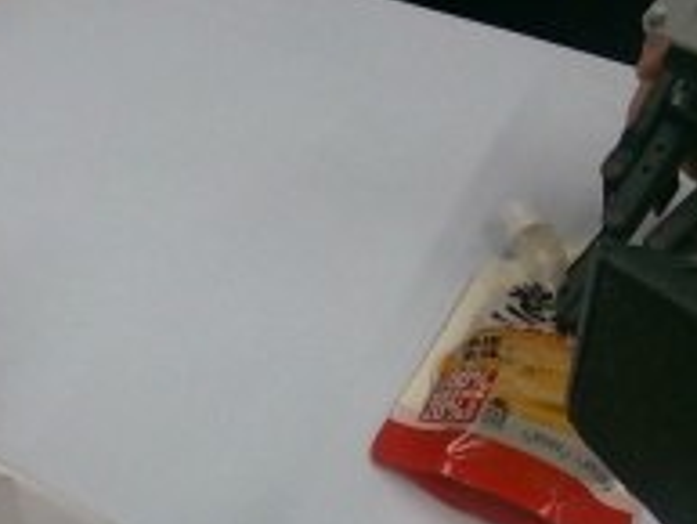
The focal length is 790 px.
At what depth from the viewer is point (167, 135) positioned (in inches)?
17.14

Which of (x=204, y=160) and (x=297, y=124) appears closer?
(x=204, y=160)

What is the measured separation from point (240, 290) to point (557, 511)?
15.9 cm

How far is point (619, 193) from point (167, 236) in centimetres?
20.1

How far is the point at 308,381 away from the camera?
320 mm

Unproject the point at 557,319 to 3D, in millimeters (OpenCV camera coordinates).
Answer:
(87, 25, 351)

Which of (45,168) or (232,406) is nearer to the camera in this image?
(232,406)

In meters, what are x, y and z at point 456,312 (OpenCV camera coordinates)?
(0.046, 0.023, 0.356)

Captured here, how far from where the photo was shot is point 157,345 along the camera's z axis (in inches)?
12.55

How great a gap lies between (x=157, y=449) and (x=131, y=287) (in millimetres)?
88

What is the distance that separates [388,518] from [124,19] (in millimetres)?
398

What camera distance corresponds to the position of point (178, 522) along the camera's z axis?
0.260 meters

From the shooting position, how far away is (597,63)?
591mm

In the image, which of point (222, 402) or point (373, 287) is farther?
point (373, 287)

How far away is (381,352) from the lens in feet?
1.115

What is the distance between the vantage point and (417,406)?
0.313 metres

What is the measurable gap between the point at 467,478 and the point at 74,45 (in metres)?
0.376

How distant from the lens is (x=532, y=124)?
0.508 m

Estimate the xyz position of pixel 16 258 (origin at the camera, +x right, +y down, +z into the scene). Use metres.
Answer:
(-0.152, -0.002, 0.341)

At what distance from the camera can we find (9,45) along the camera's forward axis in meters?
0.483

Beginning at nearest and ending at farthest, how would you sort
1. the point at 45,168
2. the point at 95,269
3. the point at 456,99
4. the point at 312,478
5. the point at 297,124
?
the point at 312,478 < the point at 95,269 < the point at 45,168 < the point at 297,124 < the point at 456,99

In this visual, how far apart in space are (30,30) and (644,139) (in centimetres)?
37.7

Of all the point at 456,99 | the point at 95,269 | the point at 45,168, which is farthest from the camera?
the point at 456,99
